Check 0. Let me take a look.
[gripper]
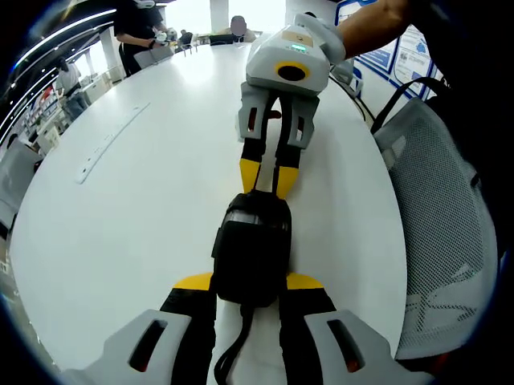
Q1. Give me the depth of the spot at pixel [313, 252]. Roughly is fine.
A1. 17 cm

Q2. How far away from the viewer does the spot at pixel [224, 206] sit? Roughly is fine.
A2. 20 cm

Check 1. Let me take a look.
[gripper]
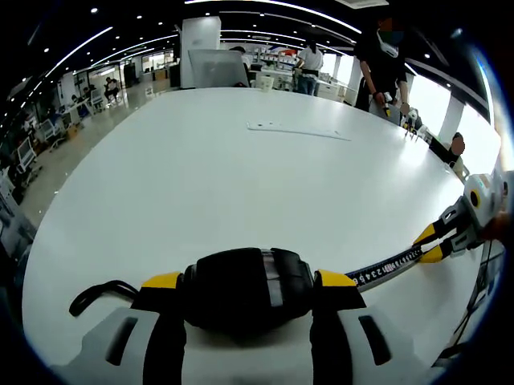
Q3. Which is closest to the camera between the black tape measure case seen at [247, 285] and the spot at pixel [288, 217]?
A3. the black tape measure case seen at [247, 285]

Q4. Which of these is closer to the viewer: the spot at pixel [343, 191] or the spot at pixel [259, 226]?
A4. the spot at pixel [259, 226]

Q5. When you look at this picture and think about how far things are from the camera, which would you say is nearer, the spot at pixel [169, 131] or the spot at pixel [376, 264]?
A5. the spot at pixel [376, 264]

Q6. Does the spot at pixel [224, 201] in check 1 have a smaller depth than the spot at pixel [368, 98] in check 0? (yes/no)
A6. yes

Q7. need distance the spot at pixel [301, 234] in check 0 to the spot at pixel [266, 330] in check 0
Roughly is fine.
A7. 11 cm

